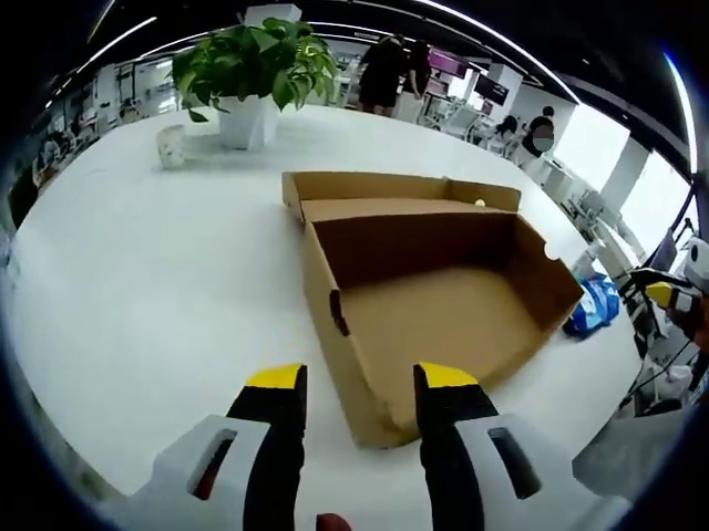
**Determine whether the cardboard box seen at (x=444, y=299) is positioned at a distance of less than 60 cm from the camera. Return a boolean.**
true

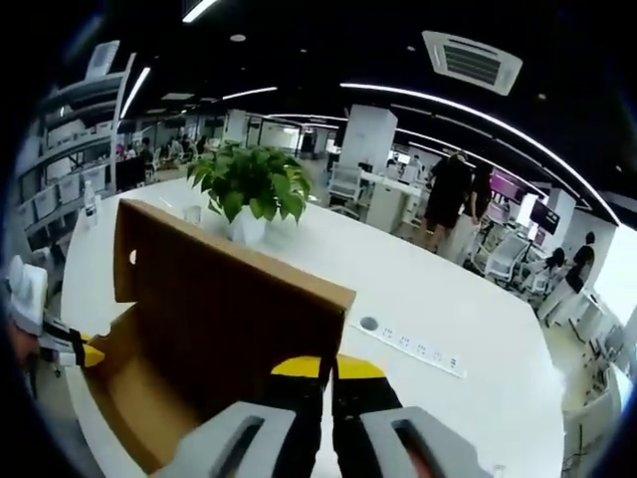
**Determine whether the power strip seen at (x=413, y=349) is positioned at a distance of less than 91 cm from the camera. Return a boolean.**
true

